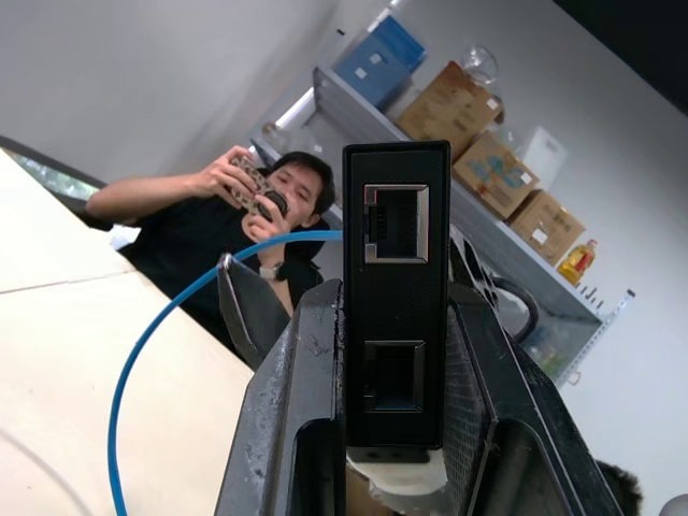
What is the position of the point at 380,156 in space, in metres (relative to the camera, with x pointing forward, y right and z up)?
(0.083, 0.007, 0.020)

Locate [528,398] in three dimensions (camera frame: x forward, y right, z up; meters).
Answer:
(0.061, 0.027, -0.020)

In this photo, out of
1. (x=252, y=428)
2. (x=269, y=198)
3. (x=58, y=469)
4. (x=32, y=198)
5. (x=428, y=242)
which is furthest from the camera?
(x=269, y=198)

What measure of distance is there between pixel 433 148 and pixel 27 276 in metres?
0.465

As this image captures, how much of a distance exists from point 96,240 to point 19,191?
116mm

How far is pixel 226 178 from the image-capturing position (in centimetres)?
77.5

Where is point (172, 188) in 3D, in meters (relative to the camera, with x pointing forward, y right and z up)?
(0.850, -0.340, 0.142)

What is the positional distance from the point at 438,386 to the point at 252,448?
3.8 centimetres

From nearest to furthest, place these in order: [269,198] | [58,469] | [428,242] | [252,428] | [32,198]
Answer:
[252,428], [428,242], [58,469], [32,198], [269,198]

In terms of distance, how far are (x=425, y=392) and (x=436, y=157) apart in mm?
45

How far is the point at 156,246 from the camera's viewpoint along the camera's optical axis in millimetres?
933

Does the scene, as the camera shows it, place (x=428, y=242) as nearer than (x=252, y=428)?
No

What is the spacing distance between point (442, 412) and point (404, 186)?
0.044m

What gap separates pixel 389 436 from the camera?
0.267 ft

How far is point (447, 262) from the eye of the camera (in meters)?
0.080

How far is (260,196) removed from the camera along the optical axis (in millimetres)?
784

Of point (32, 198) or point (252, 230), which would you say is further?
point (252, 230)

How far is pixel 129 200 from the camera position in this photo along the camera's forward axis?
34.31 inches

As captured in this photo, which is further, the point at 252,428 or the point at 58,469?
the point at 58,469

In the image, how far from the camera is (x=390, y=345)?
0.081 meters

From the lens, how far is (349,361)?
0.266 feet

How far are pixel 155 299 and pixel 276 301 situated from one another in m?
0.546

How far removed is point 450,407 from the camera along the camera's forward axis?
0.075m
